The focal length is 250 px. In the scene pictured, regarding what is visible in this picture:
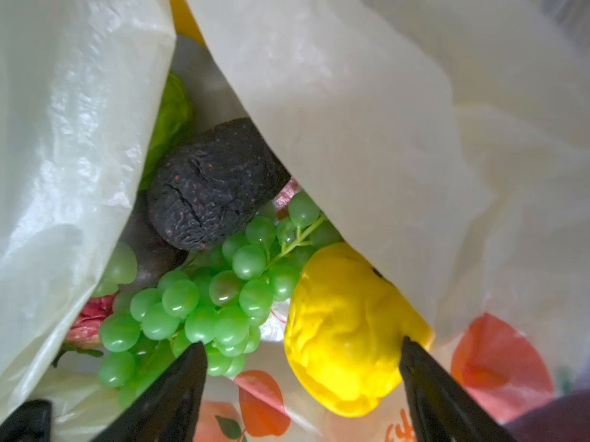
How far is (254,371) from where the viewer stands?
0.562 feet

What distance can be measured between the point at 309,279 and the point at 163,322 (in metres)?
0.08

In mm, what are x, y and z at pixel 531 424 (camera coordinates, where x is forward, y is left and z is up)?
(146, -141, -114)

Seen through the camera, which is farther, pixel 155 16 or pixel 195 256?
pixel 195 256

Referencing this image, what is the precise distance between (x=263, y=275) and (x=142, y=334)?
8.4 cm

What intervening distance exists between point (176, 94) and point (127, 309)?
121 millimetres

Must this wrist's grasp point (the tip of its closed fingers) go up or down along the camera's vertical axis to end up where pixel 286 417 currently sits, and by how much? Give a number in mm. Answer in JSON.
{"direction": "down", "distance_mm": 68}

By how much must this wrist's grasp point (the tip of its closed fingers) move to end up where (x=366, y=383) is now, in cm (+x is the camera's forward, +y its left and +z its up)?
(0.8, -2.8, -1.5)

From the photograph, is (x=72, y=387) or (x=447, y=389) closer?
(x=447, y=389)

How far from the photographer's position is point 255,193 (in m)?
0.12

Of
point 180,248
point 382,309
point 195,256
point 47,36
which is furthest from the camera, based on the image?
point 195,256

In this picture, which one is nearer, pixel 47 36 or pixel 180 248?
pixel 47 36

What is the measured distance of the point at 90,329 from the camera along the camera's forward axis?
161mm

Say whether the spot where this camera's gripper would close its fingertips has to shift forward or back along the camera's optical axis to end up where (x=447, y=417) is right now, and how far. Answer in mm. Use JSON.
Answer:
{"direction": "back", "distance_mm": 28}

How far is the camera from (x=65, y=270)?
10.1cm

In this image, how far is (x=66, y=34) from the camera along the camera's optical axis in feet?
0.23

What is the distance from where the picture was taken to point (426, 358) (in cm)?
8.5

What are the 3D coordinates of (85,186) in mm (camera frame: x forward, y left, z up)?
(92, 76, 12)

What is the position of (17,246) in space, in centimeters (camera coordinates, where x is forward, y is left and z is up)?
(9.5, 10.3, -0.9)

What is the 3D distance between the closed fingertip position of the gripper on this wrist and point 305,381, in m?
0.03

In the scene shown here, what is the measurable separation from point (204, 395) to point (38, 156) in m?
0.17

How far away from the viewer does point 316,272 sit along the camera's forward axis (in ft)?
0.38

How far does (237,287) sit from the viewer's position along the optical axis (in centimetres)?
13.5

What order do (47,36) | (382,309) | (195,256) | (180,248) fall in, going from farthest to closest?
(195,256), (180,248), (382,309), (47,36)

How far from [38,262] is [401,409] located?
0.17m

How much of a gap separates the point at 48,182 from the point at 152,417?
0.08 meters

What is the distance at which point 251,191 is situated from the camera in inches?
4.73
